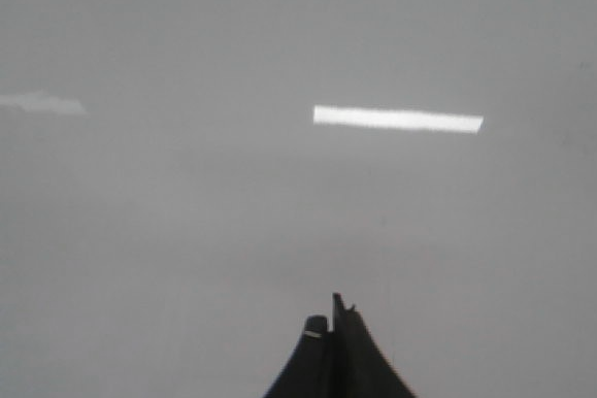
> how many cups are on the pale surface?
there are no cups in view.
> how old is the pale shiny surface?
can't tell from a photo
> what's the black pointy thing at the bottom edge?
looks like the gripper's jaws
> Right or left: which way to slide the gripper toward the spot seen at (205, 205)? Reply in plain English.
Left!
